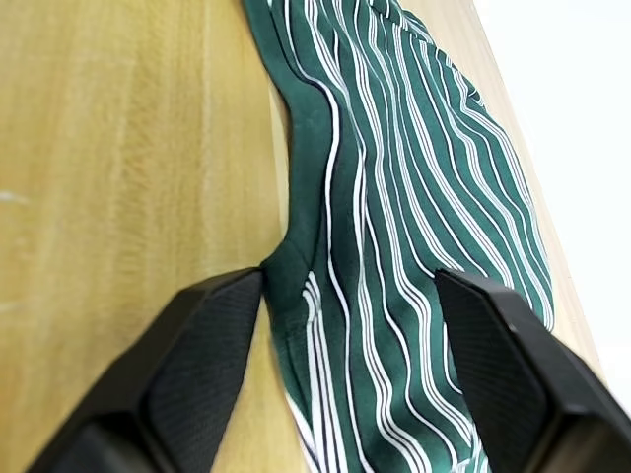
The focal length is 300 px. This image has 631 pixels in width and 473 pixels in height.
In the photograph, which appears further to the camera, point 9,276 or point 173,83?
point 173,83

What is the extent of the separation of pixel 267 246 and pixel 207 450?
72 mm

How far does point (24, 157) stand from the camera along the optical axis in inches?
3.13

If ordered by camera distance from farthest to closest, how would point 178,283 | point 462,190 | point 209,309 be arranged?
point 462,190, point 178,283, point 209,309

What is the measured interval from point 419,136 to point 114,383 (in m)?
0.24

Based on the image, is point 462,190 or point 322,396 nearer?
point 322,396

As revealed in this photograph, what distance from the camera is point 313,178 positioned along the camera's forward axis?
5.60 inches

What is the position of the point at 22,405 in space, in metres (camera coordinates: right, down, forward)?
(-0.069, 0.035, 0.068)

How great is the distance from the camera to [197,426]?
0.224 ft

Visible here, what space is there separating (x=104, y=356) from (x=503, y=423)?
3.90 inches

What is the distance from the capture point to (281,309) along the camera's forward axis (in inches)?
4.72

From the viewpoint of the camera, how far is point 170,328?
0.206 ft

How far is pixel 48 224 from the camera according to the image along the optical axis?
3.15 inches

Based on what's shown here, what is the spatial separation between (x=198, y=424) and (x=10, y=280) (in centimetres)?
5.8

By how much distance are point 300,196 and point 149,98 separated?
0.07 metres

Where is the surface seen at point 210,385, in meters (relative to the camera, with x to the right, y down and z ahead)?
(-0.026, 0.032, 0.073)

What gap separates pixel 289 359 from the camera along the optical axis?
11.5cm

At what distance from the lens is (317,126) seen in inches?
5.84

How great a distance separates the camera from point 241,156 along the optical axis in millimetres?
128

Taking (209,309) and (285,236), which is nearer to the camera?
(209,309)

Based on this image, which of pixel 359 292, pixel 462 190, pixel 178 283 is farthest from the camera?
pixel 462 190

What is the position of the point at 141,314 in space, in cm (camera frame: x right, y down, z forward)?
(-5.3, 1.8, 8.9)

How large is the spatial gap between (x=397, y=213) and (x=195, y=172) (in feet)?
0.39
